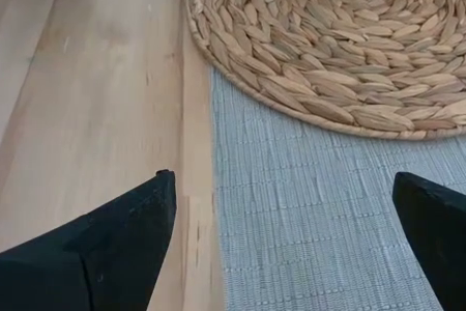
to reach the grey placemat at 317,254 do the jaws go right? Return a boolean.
True
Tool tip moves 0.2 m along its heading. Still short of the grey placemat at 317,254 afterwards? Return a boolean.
False
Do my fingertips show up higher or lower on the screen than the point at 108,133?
Lower
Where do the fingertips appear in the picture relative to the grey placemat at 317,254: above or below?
Above
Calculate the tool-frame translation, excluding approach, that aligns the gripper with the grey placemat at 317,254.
Right by 0.026 m, then down by 0.092 m
